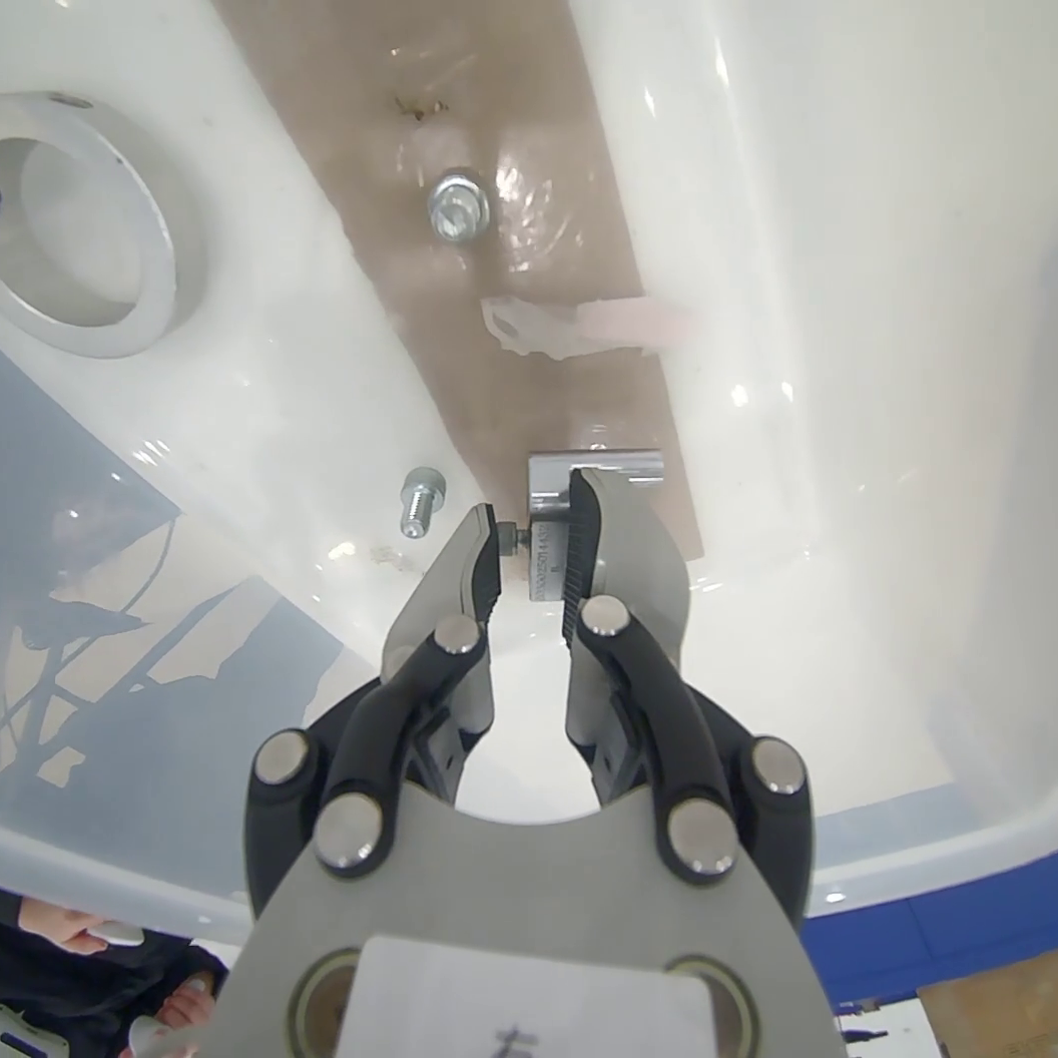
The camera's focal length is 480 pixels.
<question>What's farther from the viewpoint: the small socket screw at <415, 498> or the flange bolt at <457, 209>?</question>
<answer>small socket screw</answer>
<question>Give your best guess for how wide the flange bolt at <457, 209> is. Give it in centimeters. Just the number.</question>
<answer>1.3</answer>
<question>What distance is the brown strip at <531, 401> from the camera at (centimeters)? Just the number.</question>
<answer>13.1</answer>
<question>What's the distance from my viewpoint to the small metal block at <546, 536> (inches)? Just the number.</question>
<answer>5.1</answer>
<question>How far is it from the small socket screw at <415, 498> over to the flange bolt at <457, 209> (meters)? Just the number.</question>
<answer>0.073</answer>
